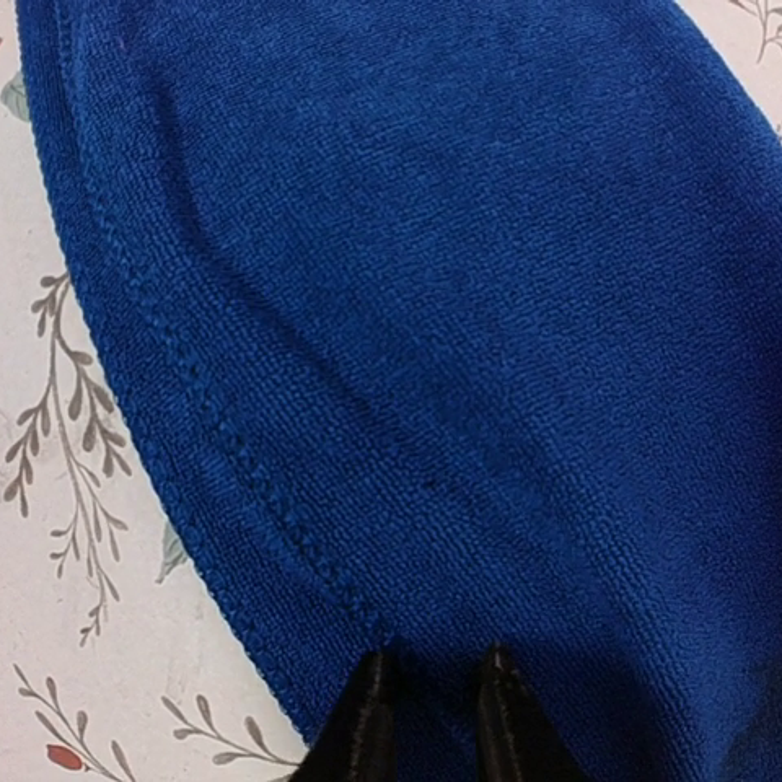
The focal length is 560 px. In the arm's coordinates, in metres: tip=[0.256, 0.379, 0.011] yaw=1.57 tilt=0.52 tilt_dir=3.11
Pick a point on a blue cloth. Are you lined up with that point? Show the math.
Blue cloth: at (479, 359)
Spot straight below the gripper: (433, 671)
Error right in the picture ≈ 0.010 m
Error up in the picture ≈ 0.057 m
Picture right, in the arm's axes = (cos(yaw), sin(yaw)) = (cos(1.57), sin(1.57)) = (0.001, 1.000)
Picture up, in the arm's axes = (-sin(yaw), cos(yaw)) = (-1.000, 0.001)
Move = error right * picture right + error up * picture up = 0.010 * (0.001, 1.000) + 0.057 * (-1.000, 0.001) = (-0.057, 0.010) m
New position = tip + move = (0.256, 0.379) + (-0.057, 0.010) = (0.199, 0.389) m
Distance to move = sqrt((-0.057)^2 + 0.010^2) = 0.058 m
Lined up (within 0.02 m)? 0.058 >= 0.02, so no
